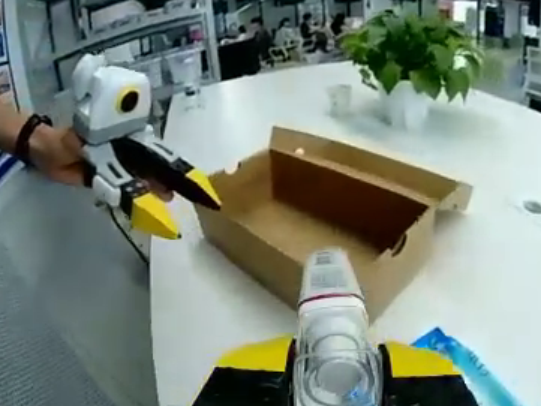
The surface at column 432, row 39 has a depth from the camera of 23.5 inches.
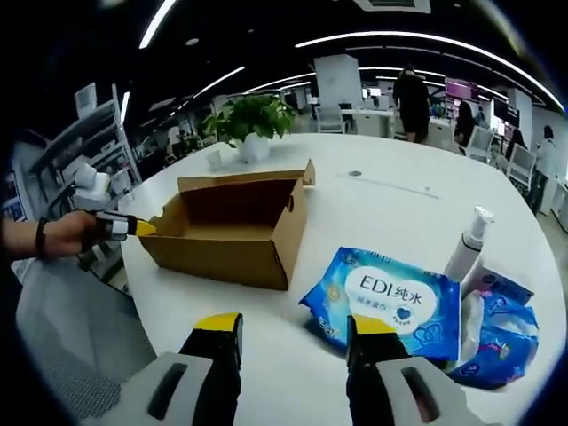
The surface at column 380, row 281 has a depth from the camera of 7.5 inches.
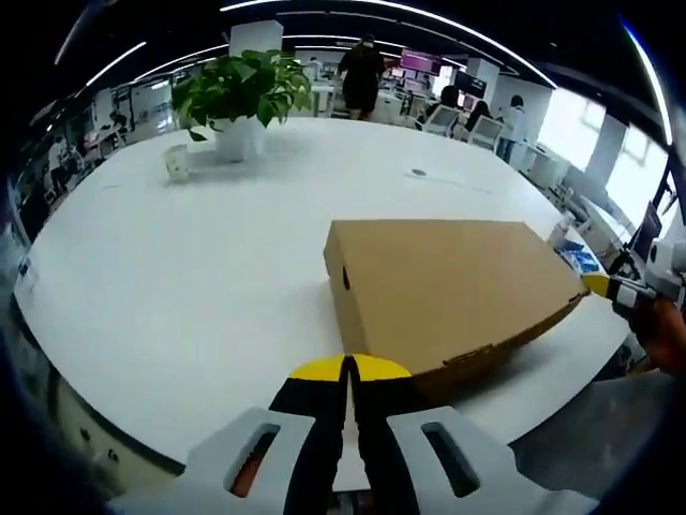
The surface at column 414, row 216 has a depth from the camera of 15.9 inches.
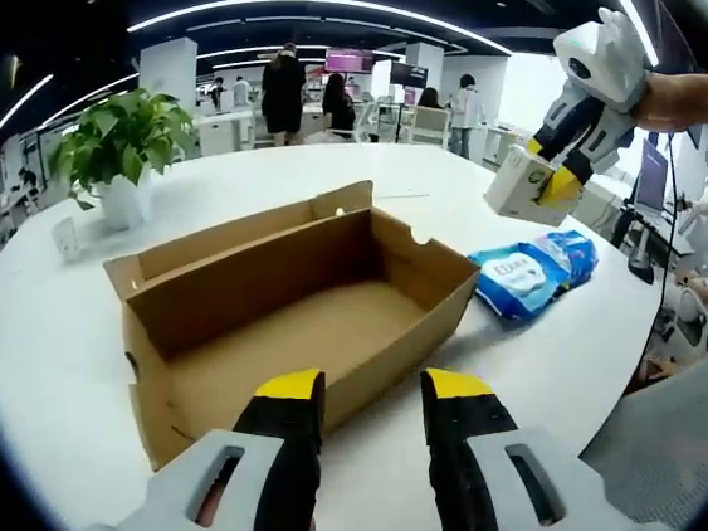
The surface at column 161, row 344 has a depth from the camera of 8.1 inches.
